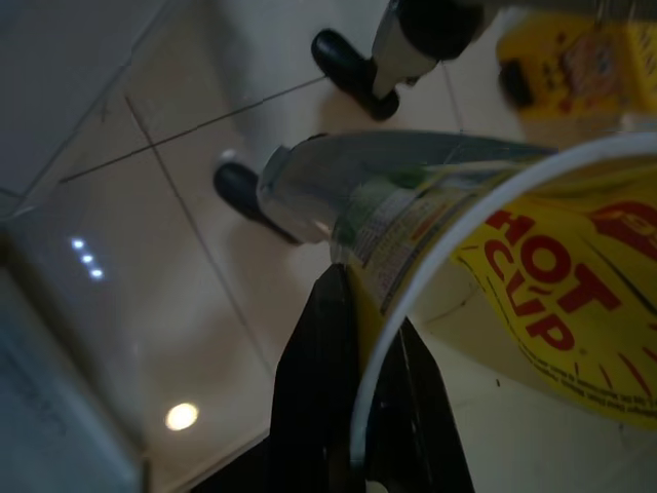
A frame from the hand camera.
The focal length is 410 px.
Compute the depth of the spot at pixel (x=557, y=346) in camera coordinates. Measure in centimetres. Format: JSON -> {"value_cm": 10.3}
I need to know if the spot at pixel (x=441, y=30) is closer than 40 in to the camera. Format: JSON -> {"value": true}
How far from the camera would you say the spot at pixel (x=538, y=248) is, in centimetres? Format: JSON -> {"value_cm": 10.5}
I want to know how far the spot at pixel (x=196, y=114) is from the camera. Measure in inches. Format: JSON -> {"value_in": 25.1}
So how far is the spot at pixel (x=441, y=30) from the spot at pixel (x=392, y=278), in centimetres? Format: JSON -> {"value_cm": 39.9}
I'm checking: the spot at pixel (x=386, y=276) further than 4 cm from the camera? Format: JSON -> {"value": true}
